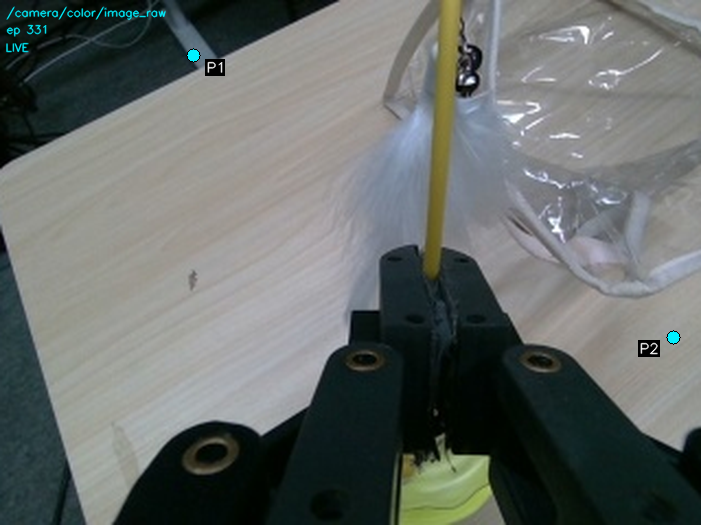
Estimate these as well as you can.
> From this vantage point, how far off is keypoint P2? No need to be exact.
The depth is 27 cm.
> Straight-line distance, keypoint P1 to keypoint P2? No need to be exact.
157 cm or so.
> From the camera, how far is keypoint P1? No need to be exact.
Somewhere near 151 cm.
